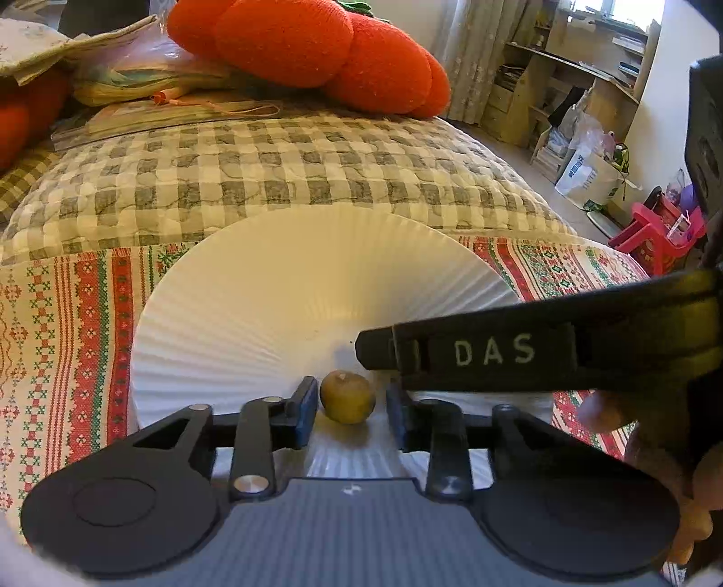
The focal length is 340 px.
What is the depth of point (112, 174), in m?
0.182
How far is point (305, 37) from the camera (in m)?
0.220
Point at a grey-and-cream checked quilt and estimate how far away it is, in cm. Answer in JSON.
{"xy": [253, 172], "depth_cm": 21.4}
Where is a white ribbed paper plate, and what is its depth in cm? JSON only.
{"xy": [253, 289], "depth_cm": 18.8}
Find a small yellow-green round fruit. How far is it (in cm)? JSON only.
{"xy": [347, 398], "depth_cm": 14.9}
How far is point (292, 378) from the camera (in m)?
0.172
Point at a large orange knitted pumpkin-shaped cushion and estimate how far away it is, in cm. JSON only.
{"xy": [307, 45], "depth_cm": 22.6}
